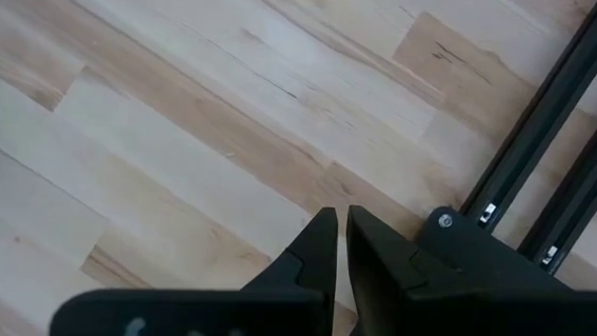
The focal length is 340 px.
Question: For this image, determine the depth of the surface at (332,184). Answer in inches. Return JSON.
Answer: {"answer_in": 10.1}

Question: Tell me how far into the scene the surface at (494,27) sits, measured from the camera. Answer in inches. Return JSON.
Answer: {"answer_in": 9.9}

Question: Can you measure the surface at (494,27) to the surface at (310,122), in inches? Return JSON.
Answer: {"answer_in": 6.2}

Question: Say how far the surface at (360,168) is from the surface at (65,116). Answer in inches. Return JSON.
Answer: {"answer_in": 8.8}

Question: Where along the depth axis is the surface at (65,116), counting from the camera, in inches? Return JSON.
Answer: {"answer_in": 10.1}

